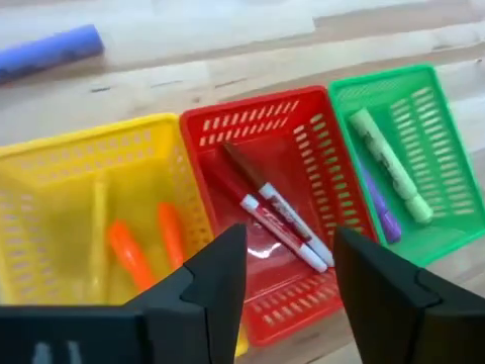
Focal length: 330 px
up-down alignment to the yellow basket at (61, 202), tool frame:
down 32 millimetres
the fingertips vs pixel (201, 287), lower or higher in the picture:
higher
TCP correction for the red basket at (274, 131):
left 4 millimetres; up 2 millimetres
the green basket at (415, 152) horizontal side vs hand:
right
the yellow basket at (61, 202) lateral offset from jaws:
left 151 millimetres
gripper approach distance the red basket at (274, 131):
182 millimetres
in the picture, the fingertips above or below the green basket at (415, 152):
below
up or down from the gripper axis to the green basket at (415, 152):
down
